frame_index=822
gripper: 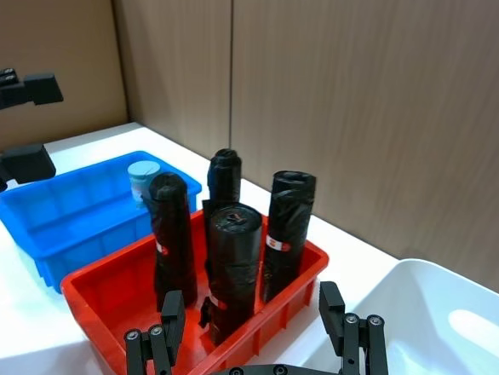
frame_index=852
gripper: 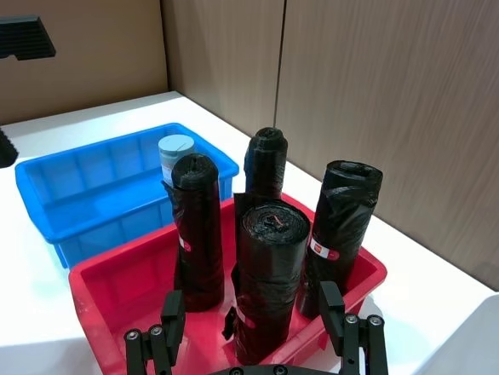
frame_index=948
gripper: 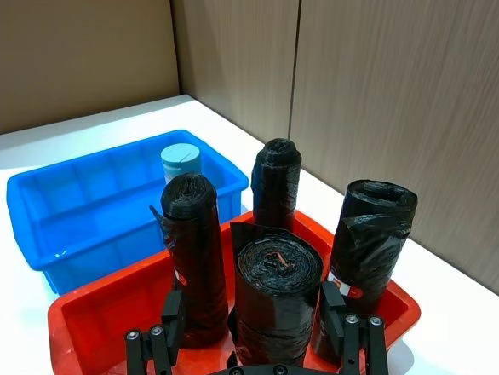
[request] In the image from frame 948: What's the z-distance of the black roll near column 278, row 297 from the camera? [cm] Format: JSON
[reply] {"value_cm": 16.0}
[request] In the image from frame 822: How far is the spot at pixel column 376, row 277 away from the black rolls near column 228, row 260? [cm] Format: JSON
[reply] {"value_cm": 27.0}
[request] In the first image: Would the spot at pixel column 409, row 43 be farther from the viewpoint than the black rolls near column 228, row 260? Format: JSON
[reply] {"value": true}
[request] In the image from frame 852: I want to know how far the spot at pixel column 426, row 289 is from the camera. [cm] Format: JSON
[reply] {"value_cm": 38.7}
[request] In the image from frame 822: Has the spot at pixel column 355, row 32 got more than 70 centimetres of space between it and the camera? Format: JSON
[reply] {"value": false}
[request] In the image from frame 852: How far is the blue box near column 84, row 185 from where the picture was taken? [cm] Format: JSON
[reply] {"value_cm": 48.8}
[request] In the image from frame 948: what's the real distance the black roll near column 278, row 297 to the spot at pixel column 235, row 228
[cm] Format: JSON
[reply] {"value_cm": 5.5}
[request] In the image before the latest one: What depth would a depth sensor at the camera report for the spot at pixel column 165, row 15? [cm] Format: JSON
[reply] {"value_cm": 77.0}
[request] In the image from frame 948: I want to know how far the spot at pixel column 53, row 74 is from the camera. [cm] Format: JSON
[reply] {"value_cm": 65.4}
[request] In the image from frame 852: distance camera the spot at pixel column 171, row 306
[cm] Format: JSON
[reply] {"value_cm": 14.7}
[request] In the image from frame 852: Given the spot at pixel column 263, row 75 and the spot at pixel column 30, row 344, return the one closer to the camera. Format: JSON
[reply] {"value": "spot at pixel column 30, row 344"}
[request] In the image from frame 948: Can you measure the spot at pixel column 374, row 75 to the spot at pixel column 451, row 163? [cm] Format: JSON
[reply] {"value_cm": 13.3}
